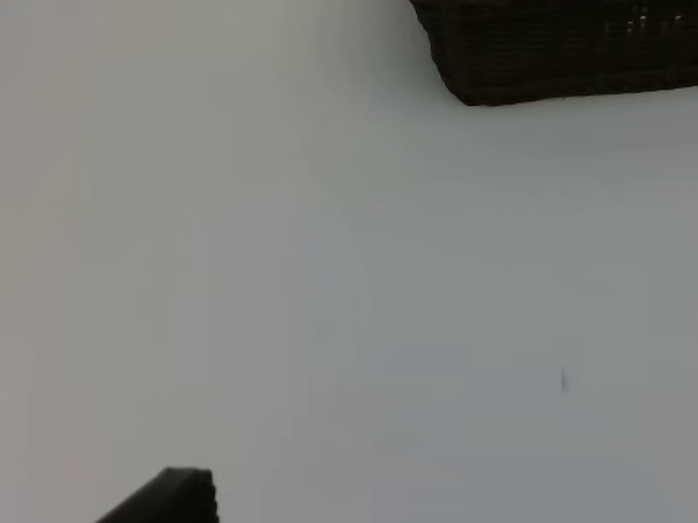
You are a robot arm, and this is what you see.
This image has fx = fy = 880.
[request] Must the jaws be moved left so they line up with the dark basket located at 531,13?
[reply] No.
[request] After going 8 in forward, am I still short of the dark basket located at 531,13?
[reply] Yes.
